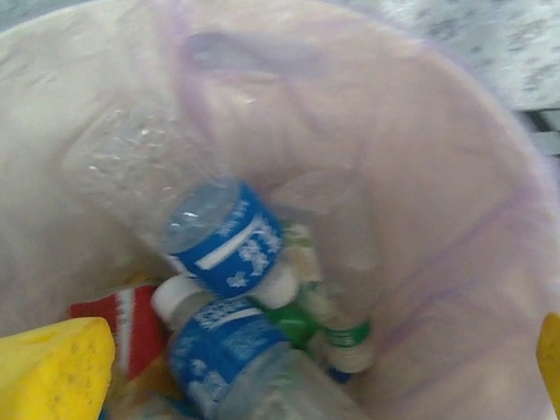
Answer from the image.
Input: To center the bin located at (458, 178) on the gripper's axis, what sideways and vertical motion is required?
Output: right 7.4 cm; down 2.9 cm
